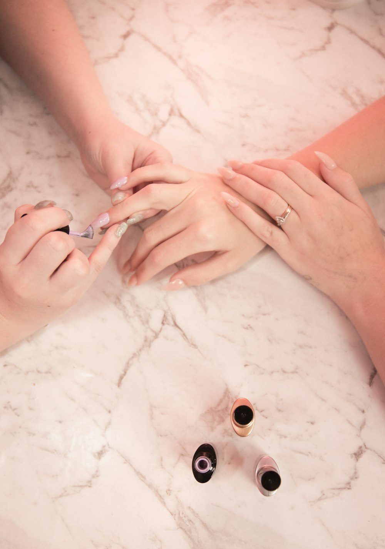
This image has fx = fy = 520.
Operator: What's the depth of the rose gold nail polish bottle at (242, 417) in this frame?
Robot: 455 mm.
